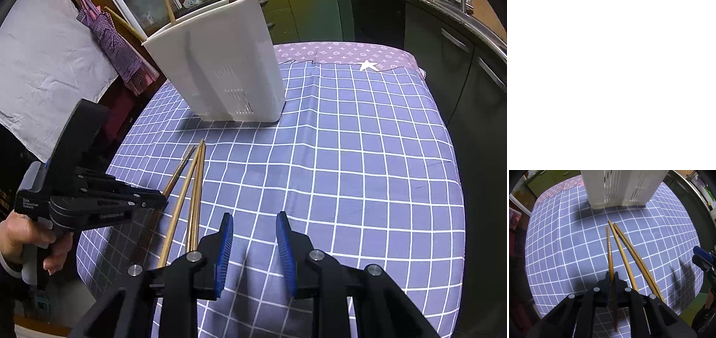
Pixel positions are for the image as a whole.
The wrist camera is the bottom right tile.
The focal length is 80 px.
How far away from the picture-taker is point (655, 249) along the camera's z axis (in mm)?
144

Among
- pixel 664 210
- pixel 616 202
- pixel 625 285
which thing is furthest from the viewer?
pixel 664 210

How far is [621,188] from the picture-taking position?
0.330ft

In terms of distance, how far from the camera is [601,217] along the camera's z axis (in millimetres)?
147

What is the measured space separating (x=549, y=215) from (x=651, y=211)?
0.864 feet

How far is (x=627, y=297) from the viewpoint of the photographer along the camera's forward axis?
0.231 ft

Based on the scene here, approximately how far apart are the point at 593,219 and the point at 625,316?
208 millimetres

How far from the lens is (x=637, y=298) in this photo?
6.5 centimetres

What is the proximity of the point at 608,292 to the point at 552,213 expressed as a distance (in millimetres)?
226

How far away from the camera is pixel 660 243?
5.78 inches

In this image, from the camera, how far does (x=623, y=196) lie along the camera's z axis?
0.121 meters

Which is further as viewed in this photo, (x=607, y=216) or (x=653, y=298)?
(x=607, y=216)

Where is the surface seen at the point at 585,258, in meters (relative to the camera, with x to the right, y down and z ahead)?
(-0.046, 0.007, 0.135)

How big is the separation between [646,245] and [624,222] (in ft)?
0.209

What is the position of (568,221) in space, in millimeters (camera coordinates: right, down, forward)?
(-93, -73, 143)

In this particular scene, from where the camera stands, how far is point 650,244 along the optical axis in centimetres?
14.5

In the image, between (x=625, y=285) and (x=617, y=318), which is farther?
(x=617, y=318)

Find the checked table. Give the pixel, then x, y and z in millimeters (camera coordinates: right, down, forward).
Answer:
(560, 247), at (-101, -14, 135)

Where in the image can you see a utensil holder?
(620, 188)
